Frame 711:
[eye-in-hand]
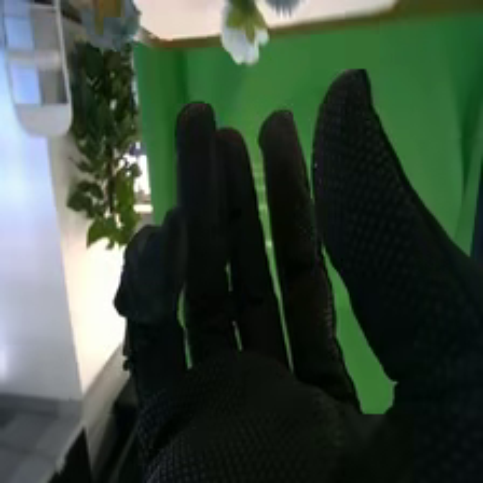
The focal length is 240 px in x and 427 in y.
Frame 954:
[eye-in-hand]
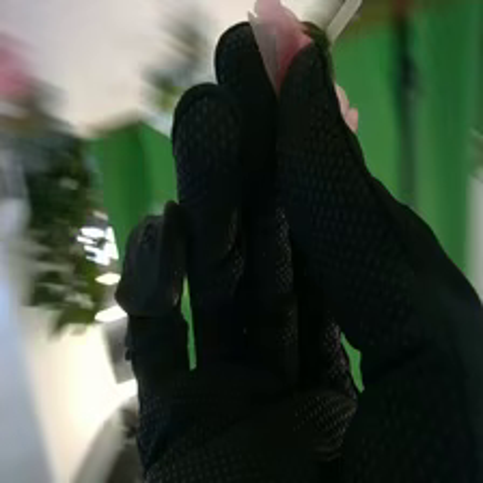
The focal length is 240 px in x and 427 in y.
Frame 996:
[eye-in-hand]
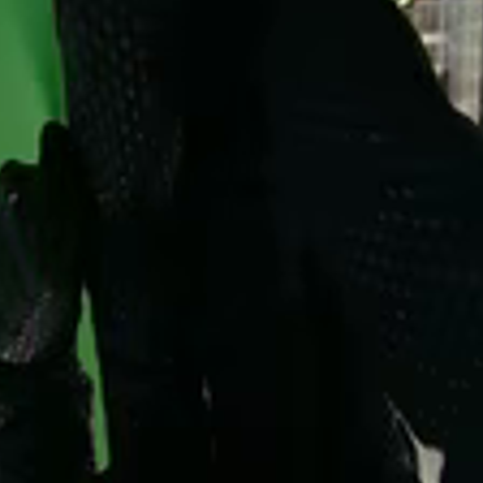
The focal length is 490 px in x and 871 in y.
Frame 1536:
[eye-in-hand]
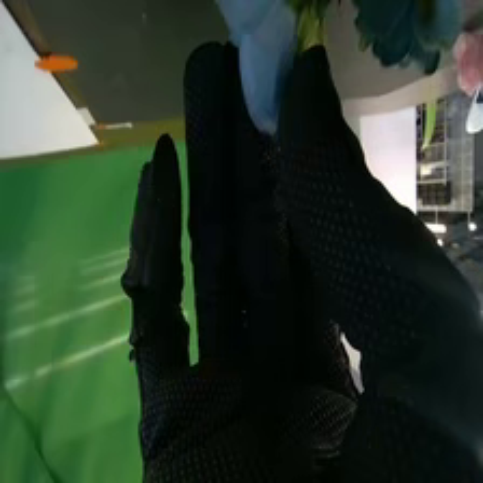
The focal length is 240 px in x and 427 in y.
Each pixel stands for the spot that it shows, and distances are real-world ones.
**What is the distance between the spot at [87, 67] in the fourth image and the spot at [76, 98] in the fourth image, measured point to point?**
distance from the spot at [87, 67] in the fourth image to the spot at [76, 98] in the fourth image is roughly 0.04 m

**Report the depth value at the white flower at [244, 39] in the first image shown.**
Relative to the camera, the white flower at [244, 39] in the first image shown sits at a depth of 0.23 m.

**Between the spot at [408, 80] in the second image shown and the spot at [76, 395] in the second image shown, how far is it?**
Taking depth into account, the spot at [76, 395] in the second image shown and the spot at [408, 80] in the second image shown are 3.30 m apart.

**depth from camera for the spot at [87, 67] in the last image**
The spot at [87, 67] in the last image lies at roughly 0.16 m from the camera.

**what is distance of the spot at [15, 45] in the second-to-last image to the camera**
The spot at [15, 45] in the second-to-last image appears at a camera distance of 1.10 m.

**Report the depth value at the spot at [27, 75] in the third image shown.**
From where the picture was taken, the spot at [27, 75] in the third image shown is about 1.12 m away.

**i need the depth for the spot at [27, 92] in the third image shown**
The picture puts the spot at [27, 92] in the third image shown at a depth of 1.13 m.

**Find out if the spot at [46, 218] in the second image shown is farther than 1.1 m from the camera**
yes

